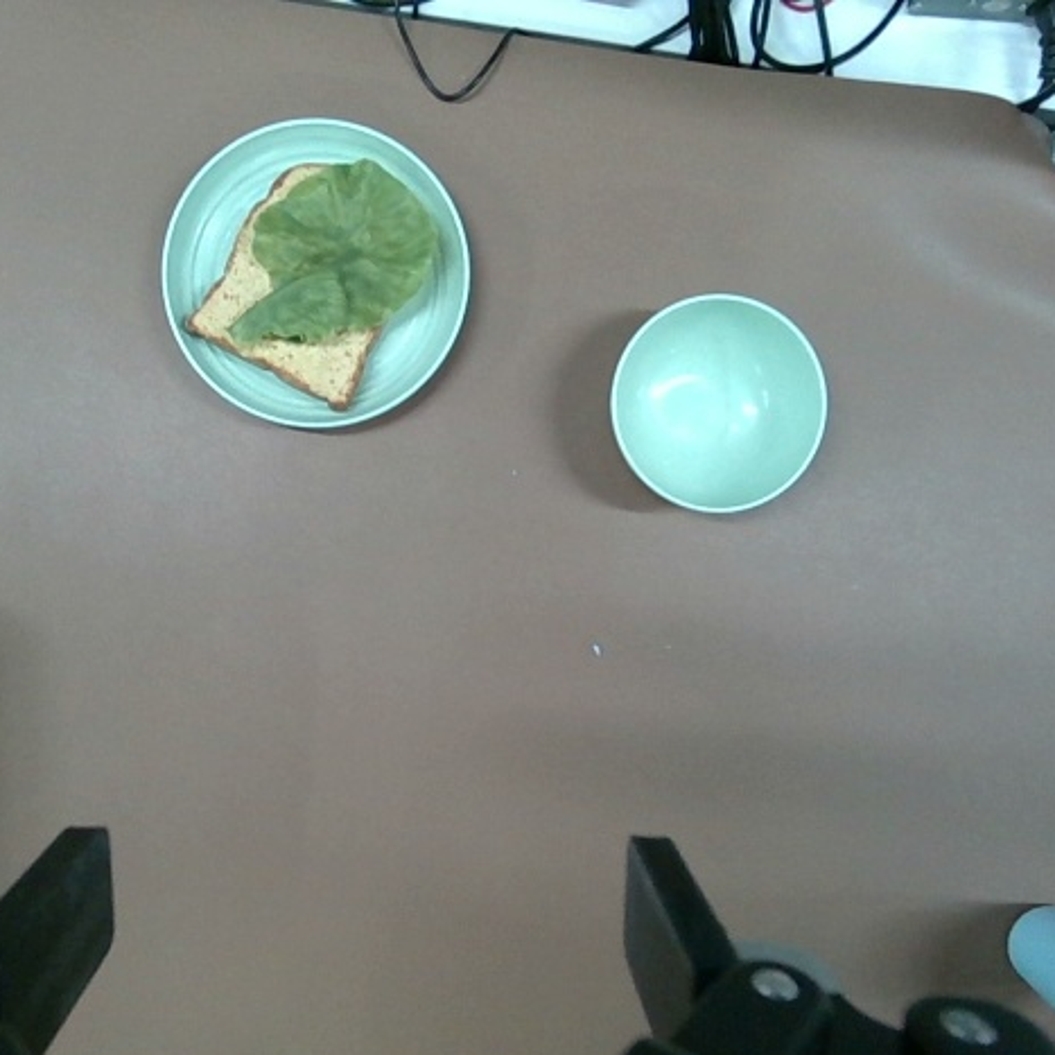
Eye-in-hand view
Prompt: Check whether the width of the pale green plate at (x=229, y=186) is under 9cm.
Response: No

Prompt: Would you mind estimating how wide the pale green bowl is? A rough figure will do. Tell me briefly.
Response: It measures about 14cm.

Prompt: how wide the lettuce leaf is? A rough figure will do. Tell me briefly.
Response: Something like 12cm.

